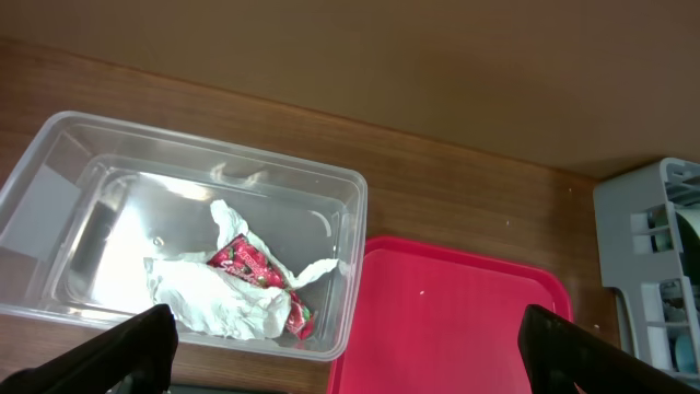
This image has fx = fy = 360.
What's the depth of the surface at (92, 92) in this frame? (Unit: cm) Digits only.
45.9

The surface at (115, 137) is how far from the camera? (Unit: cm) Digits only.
36.0

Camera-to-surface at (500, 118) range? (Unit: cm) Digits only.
46.0

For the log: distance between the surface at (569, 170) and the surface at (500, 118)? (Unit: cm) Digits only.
18.0

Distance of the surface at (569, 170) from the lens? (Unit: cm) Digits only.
54.8

